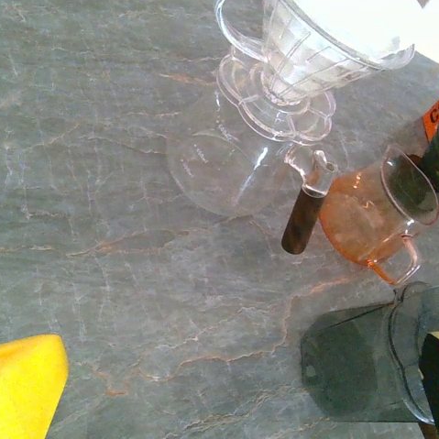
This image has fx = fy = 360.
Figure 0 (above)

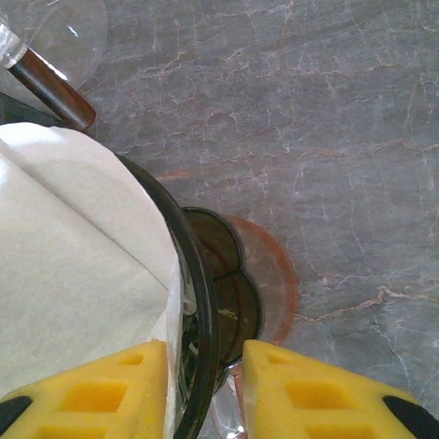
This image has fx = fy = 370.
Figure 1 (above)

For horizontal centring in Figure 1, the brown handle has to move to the right.
